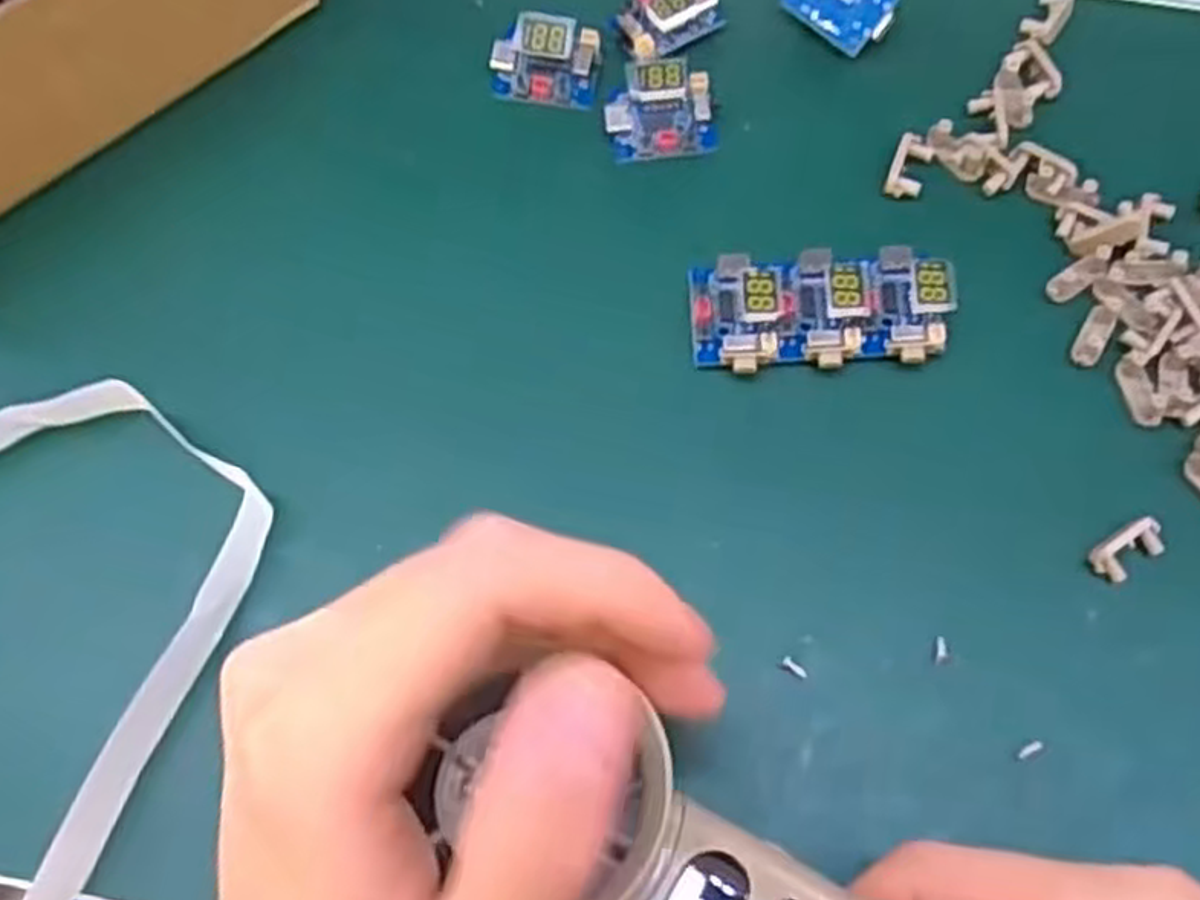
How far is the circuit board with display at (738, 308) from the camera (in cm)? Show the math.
Edges: (738, 255), (738, 375)
True size: about 3.1 cm
Size in the image = 375 - 255 = 120 px
Focal length: about 1090 px
Distance from the camera = focal length * true size / size in the image = 1090 * 3.1 / 120 = 28.2 cm
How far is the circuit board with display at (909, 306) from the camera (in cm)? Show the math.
Edges: (908, 248), (908, 365)
True size: about 3.0 cm
Size in the image = 365 - 248 = 117 px
Distance from the camera = focal length * true size / size in the image = 1090 * 3.0 / 117 = 27.9 cm
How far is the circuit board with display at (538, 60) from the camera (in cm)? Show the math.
Edges: (489, 60), (602, 60)
True size: about 3.2 cm
Size in the image = 602 - 489 = 113 px
Distance from the camera = focal length * true size / size in the image = 1090 * 3.2 / 113 = 30.9 cm
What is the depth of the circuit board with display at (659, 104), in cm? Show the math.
Edges: (603, 112), (714, 112)
True size: about 3.1 cm
Size in the image = 714 - 603 = 111 px
Distance from the camera = focal length * true size / size in the image = 1090 * 3.1 / 111 = 30.4 cm
